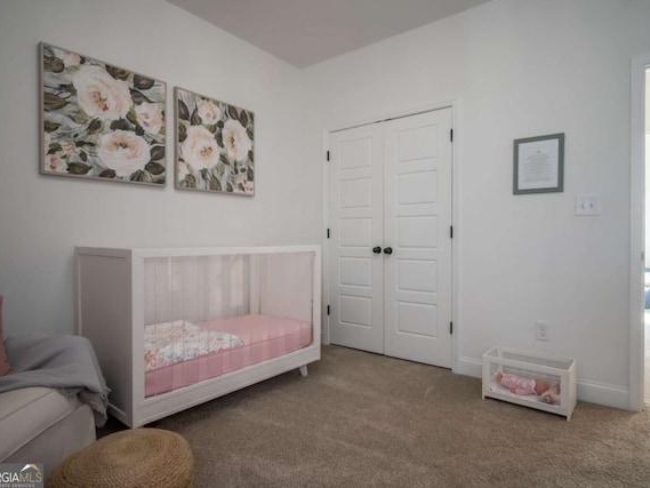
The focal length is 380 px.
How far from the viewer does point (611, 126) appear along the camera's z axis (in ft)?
6.86

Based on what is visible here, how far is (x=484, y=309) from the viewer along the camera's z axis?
2554 mm

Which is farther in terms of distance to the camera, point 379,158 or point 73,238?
point 379,158

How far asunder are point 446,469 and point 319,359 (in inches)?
52.0

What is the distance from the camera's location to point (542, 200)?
2.33m

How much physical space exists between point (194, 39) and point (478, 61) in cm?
195

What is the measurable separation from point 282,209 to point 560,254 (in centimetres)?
212

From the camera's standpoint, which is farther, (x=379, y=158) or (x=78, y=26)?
(x=379, y=158)

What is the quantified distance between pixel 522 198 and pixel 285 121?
2.04 metres

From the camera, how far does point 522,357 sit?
7.84 ft

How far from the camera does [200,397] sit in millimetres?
1960

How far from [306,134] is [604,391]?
9.57 ft

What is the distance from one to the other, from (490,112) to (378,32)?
1.07 metres

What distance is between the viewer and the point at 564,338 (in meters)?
2.26

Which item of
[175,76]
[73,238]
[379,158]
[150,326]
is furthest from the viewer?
[379,158]

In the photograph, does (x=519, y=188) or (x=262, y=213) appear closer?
(x=519, y=188)

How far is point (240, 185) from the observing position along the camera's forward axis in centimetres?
296

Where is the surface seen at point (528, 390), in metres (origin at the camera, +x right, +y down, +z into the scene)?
(1.14, 0.82, 2.10)

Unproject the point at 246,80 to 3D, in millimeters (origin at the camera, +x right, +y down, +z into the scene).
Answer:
(-618, -1286, 3021)

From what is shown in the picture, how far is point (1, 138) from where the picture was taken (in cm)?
187

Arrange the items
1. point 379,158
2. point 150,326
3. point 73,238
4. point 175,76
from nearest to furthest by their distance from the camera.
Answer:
point 150,326 < point 73,238 < point 175,76 < point 379,158

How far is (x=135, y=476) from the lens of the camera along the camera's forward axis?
1094 millimetres

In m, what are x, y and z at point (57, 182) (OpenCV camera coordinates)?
(-1.40, -0.32, 2.04)
